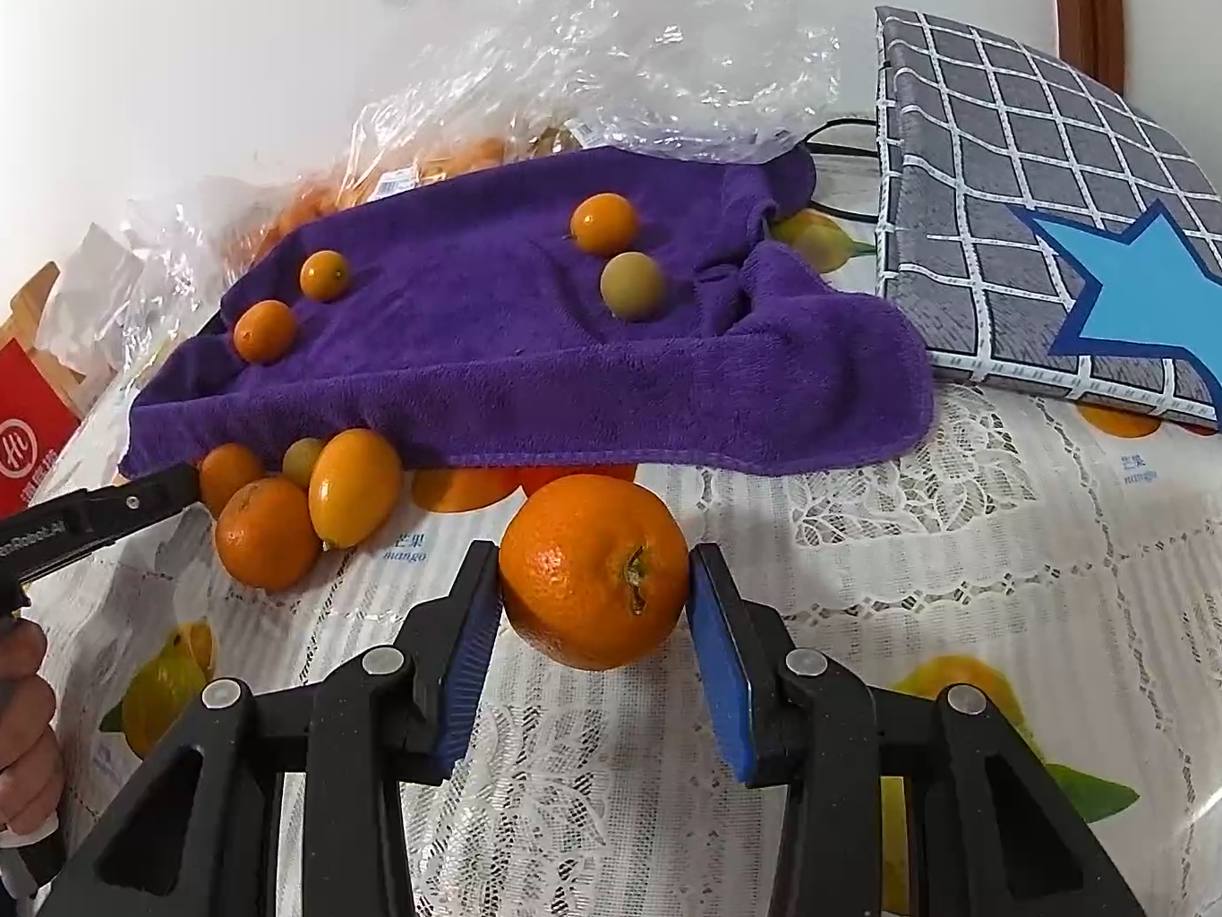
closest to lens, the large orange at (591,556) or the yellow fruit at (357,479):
the large orange
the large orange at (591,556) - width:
37 millimeters
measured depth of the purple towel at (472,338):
245 millimeters
